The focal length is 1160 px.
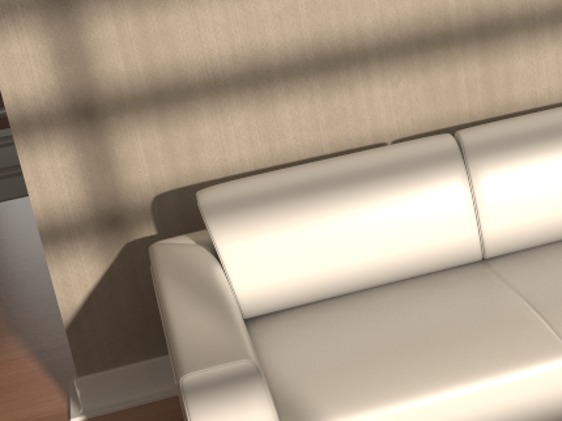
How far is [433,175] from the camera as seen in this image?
3.14m

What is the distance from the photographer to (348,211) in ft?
10.2

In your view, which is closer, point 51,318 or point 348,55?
point 348,55

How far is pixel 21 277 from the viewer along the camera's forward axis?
4.89 meters

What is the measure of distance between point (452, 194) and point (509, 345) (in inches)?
22.7

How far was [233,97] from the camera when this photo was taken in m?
3.45

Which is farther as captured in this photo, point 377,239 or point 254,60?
point 254,60

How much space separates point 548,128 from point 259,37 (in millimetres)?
881

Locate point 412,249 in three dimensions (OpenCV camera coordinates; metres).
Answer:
(0.36, 0.11, 3.14)

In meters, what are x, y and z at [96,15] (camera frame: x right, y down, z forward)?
(-0.51, -0.55, 3.31)

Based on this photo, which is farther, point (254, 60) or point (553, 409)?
point (254, 60)

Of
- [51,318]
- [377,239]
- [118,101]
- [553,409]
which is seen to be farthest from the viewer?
[51,318]

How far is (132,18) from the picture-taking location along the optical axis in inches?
131

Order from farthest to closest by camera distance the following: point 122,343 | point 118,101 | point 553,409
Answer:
point 122,343 > point 118,101 > point 553,409

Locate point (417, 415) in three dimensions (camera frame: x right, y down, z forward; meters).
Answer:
(0.31, 0.46, 2.60)

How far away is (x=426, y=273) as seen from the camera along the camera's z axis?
3173 millimetres

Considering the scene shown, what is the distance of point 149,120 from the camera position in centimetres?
342

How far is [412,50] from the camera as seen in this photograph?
3499 mm

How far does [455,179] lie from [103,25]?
3.53 feet

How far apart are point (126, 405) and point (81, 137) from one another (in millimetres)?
843

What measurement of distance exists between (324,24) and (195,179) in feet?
1.97

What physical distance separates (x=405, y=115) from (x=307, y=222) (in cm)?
65

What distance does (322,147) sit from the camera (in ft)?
11.6
